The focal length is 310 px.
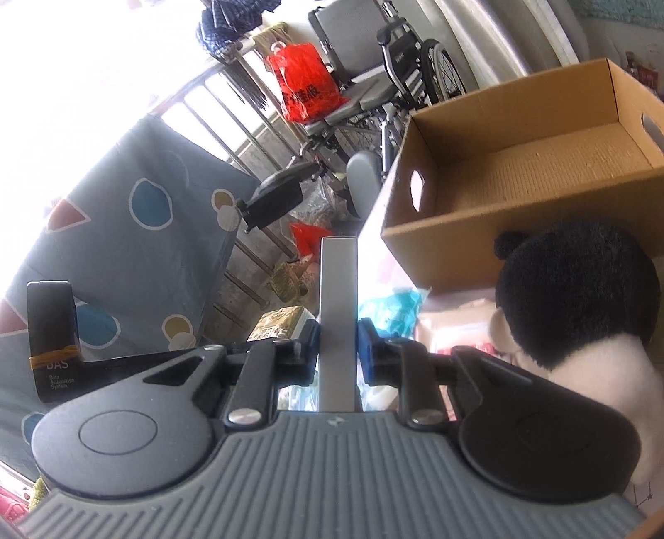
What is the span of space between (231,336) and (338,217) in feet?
2.650

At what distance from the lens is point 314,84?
1.078m

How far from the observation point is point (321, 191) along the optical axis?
5.236ft

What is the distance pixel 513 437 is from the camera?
0.045 meters

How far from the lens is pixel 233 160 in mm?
1444

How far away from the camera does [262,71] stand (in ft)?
5.152

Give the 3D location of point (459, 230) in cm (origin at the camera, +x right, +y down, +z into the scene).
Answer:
(11.9, -2.2, 28.6)

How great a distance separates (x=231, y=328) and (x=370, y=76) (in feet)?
4.697

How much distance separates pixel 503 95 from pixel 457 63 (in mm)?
861

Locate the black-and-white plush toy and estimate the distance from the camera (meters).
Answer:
(577, 299), 0.163 meters

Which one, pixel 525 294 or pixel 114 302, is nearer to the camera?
pixel 525 294

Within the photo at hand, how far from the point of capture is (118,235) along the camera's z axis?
3.366 feet

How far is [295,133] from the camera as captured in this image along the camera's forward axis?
170.9 centimetres

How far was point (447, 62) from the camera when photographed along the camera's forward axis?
109.7 centimetres

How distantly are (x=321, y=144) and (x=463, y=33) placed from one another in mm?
781

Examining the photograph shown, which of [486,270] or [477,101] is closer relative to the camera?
[486,270]

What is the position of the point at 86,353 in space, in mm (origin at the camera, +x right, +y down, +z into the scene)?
(-984, 392, 877)

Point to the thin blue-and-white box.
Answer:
[339,307]
